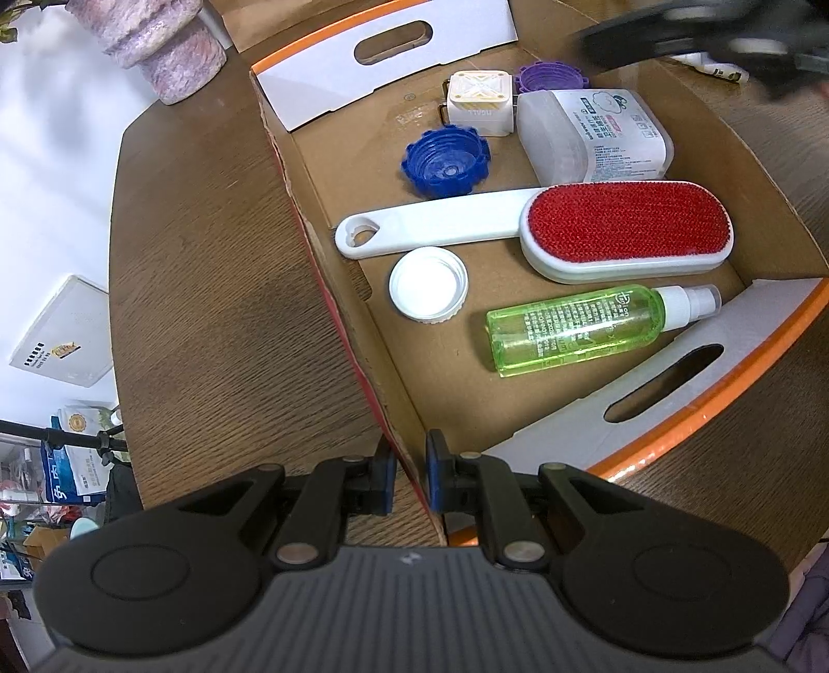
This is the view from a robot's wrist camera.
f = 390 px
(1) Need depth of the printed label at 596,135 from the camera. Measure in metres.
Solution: 0.173m or so.
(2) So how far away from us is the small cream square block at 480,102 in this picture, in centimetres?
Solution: I'd estimate 20.8cm.
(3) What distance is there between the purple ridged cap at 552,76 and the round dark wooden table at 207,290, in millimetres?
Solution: They're about 302mm apart.
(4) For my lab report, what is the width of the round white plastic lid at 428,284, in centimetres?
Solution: Probably around 4.2cm.
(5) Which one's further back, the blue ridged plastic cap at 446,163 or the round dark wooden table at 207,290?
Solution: The round dark wooden table is deeper.
